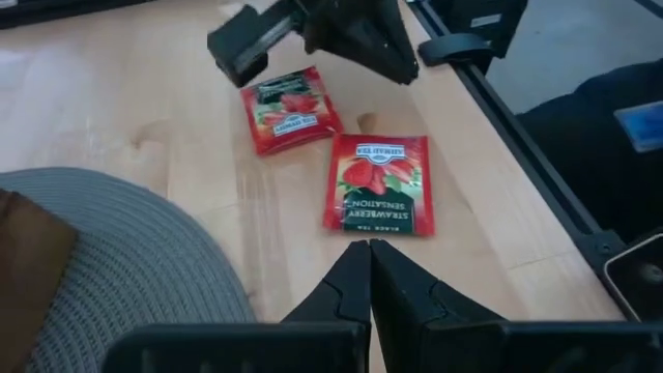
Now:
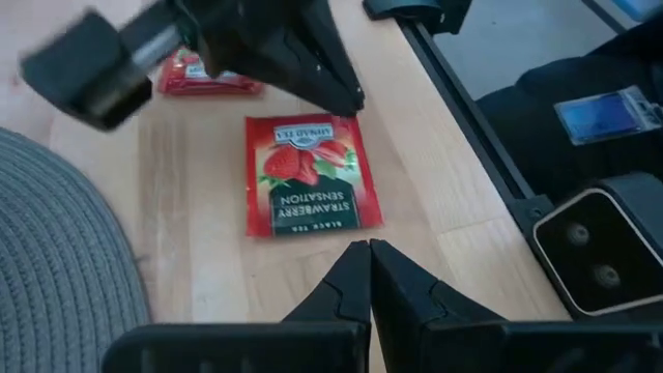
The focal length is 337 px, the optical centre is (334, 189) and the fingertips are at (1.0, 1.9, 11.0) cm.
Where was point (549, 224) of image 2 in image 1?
[620, 262]
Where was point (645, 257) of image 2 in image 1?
out of view
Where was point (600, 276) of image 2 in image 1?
out of view
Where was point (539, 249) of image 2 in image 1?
[612, 286]
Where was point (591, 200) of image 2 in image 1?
[662, 243]
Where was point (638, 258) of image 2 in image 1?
out of view
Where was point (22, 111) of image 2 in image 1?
[145, 168]
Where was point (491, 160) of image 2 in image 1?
[552, 193]
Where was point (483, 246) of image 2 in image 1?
[553, 281]
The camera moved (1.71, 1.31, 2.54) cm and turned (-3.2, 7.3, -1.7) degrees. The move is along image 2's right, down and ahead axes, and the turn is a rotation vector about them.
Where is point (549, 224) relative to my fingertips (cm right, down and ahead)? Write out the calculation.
In image 1: (620, 262)
Lens distortion: small
Without the rotation = (620, 262) rotated by (3.2, -7.3, 1.7) degrees = (549, 244)
Shift in y = 244 - 224 = 20 px
Pixels from centre = 244 - 189 = 55 px
Depth = (focal length · move down - pixels from centre · move ahead) / shift = (337 · 1.31 - 55 · 2.54) / 20 = (441.47 - 139.7) / 20 = 301.77 / 20 = 15.1 cm
Right of the camera ≈ 9.8 cm
Down from the camera ≈ 1.6 cm
From the fingertips = (right, down, depth) - fingertips = (9.8, 1.6, 15.1) - (1.0, 1.9, 11.0) = (8.8, -0.3, 4.1) cm
If I closed now, would that point be between the fingertips? no
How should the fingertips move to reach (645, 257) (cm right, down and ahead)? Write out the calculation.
In image 1: out of view, so can't triangulate
Estimated depth ≈ 11.5 cm
Right of the camera ≈ 10.8 cm
Down from the camera ≈ 2.3 cm
From the fingertips = (right, down, depth) - fingertips = (10.8, 2.3, 11.5) - (1.0, 1.9, 11.0) = (9.8, 0.4, 0.5) cm
If I closed now, would that point be between the fingertips? no
